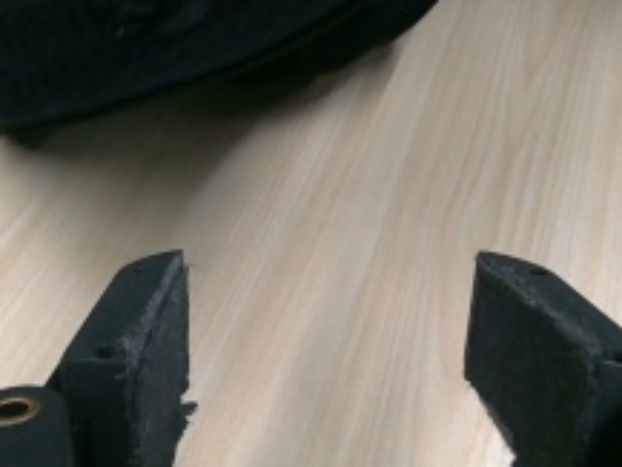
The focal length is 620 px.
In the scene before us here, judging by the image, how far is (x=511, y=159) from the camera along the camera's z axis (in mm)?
253

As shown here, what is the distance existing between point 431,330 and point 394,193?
0.059 metres

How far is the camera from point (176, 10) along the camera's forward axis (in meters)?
0.242

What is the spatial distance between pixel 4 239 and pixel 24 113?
0.051 meters

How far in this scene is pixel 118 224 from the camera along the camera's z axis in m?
0.221

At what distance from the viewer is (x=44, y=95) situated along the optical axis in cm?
23.5

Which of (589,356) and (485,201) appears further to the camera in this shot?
(485,201)

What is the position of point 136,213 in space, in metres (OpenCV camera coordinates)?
(-0.064, -0.007, 0.224)

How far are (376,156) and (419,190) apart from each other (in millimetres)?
23

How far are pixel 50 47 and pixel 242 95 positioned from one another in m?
0.079

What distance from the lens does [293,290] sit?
20.9cm

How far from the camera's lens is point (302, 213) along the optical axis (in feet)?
0.752

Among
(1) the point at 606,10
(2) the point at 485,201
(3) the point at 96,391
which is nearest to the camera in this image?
(3) the point at 96,391

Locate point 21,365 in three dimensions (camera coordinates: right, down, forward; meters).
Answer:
(-0.090, 0.041, 0.186)

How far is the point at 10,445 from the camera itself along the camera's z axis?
0.060 metres

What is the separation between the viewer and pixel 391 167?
246 millimetres

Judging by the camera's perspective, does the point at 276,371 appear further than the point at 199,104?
No

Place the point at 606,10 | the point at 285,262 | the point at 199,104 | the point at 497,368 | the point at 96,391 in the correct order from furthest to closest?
the point at 606,10, the point at 199,104, the point at 285,262, the point at 497,368, the point at 96,391

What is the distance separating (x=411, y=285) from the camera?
21.4cm

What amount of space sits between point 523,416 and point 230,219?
0.154 m

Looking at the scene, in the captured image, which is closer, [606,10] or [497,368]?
[497,368]

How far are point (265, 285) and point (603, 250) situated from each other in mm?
122

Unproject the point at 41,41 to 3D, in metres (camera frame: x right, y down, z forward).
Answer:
(-0.109, -0.077, 0.247)
